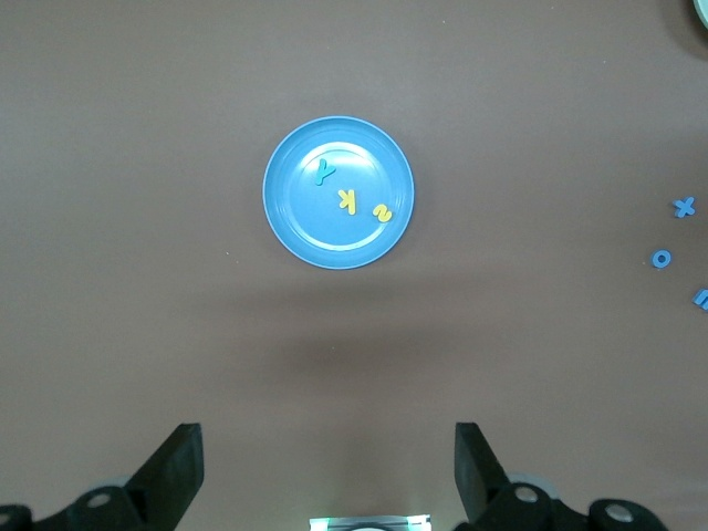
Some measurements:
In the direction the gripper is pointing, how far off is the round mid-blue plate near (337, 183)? Approximately 0.423 m.
